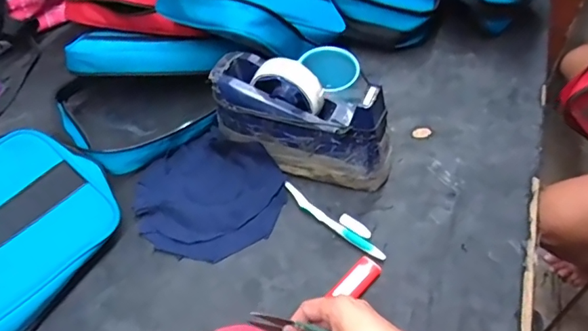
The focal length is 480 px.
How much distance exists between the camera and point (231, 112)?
1.803ft

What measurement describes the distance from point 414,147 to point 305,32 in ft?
0.687

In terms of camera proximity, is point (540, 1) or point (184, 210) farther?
point (540, 1)

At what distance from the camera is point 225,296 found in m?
0.480

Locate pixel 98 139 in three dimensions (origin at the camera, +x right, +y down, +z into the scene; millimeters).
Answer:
(-263, -35, 648)

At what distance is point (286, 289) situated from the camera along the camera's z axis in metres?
0.480

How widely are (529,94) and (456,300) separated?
1.083 feet

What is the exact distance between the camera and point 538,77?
65.7cm

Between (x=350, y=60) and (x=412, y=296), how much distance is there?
28.8 centimetres

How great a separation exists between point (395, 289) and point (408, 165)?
0.542 ft

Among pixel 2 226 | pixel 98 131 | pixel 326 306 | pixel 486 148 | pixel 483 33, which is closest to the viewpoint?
pixel 326 306

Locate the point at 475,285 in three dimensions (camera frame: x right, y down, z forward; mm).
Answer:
(177, 117, 470)

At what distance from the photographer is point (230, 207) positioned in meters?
0.543

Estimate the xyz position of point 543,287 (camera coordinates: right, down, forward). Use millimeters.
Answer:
(689, 336, 1329)

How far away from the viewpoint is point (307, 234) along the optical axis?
52.0cm

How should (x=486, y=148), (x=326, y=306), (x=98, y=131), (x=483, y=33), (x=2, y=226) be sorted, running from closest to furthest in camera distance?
(x=326, y=306)
(x=2, y=226)
(x=486, y=148)
(x=98, y=131)
(x=483, y=33)

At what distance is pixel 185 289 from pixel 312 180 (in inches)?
7.43

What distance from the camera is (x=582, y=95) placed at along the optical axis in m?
0.858

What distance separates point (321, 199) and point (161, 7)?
291mm

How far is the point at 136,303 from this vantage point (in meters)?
0.484

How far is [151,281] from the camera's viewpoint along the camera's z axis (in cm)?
49.7

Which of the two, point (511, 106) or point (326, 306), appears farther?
point (511, 106)

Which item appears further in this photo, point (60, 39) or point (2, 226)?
point (60, 39)
